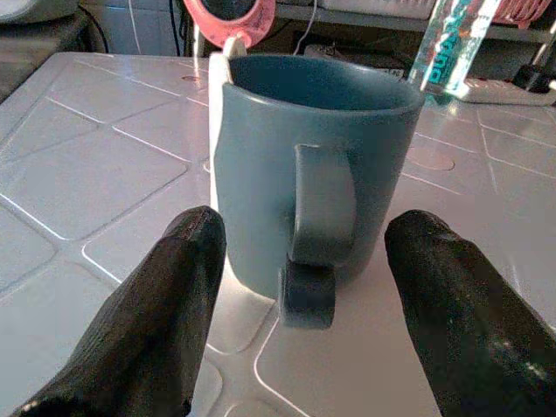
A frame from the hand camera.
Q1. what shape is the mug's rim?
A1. round

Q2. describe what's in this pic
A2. Two dark gripper fingers are on either side of a blue-grey mug on a light tabletop with a pattern of lines, with a clear bottle and other clutter in the background.

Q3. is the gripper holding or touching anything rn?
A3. No, the fingers are open with the mug between them and don't appear to be gripping it.

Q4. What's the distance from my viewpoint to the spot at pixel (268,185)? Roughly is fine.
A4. 12 cm

